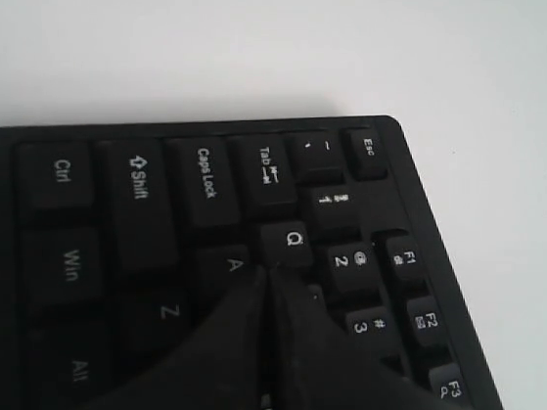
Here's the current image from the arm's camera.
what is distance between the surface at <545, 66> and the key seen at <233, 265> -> Around 0.221 meters
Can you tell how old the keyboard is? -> No, I can't tell its age from this photo.
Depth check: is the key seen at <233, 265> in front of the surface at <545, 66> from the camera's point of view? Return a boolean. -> True
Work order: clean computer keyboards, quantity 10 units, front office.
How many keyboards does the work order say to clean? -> 10 units
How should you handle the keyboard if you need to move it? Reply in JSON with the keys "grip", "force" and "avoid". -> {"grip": "hold it by the outer edges of the frame", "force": "gentle", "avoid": "pressing or prying the keys"}
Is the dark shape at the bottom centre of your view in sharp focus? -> No, it looks blurry and its edges are soft.
